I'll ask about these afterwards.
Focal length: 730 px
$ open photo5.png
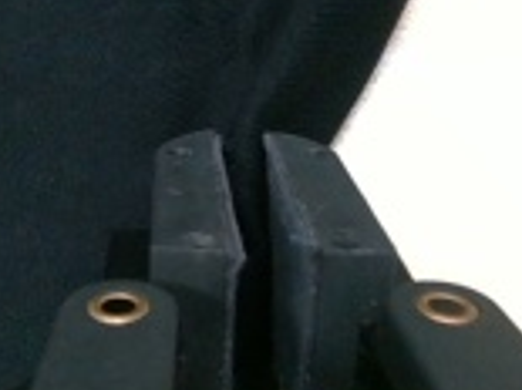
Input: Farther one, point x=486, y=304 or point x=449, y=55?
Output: Point x=449, y=55.
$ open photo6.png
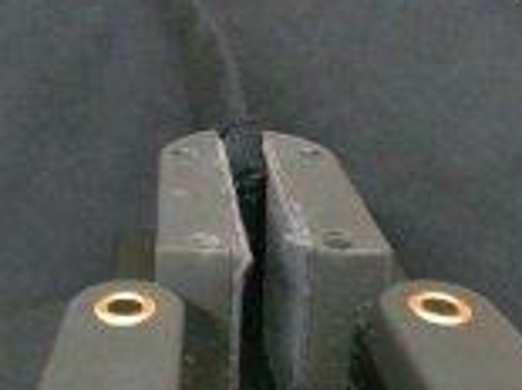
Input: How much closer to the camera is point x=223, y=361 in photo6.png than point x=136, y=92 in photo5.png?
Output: 1.5 inches.
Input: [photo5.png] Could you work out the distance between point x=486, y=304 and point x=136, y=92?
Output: 2.7 inches.
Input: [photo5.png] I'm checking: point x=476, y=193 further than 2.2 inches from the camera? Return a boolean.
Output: True
